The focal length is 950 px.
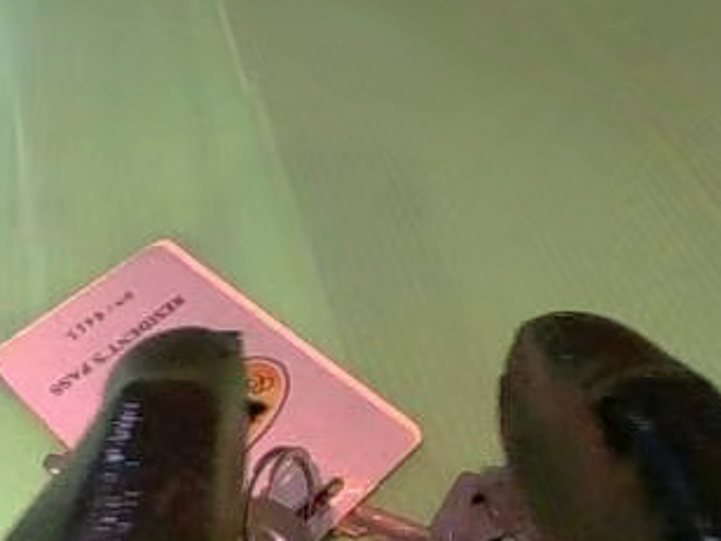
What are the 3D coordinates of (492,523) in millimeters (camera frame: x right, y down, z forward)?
(25, 48, 181)

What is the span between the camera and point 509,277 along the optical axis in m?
0.233

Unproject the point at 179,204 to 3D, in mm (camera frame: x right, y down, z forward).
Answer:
(-48, -17, 245)

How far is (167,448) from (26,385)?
14.5 centimetres

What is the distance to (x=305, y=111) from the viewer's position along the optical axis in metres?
0.274

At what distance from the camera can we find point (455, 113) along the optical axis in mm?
276

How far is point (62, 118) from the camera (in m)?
0.268

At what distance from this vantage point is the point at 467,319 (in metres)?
0.223

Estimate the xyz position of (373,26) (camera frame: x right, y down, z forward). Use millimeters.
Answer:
(4, -79, 306)

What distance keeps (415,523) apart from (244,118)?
13.4 centimetres

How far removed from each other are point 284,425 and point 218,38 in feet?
0.490

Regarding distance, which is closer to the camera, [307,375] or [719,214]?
[307,375]

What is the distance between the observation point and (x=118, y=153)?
259 millimetres

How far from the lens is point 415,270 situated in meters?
0.233

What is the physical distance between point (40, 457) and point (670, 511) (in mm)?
155

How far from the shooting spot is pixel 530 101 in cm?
28.1

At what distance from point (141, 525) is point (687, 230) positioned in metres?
0.209

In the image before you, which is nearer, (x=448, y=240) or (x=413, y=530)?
(x=413, y=530)

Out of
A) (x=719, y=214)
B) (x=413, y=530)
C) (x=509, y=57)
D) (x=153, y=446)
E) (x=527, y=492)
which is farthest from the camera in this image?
(x=509, y=57)

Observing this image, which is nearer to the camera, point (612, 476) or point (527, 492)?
point (612, 476)

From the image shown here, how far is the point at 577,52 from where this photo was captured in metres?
0.299

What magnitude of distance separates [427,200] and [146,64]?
10.2 centimetres

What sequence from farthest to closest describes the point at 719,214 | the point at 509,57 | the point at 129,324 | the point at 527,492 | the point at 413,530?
1. the point at 509,57
2. the point at 719,214
3. the point at 129,324
4. the point at 413,530
5. the point at 527,492
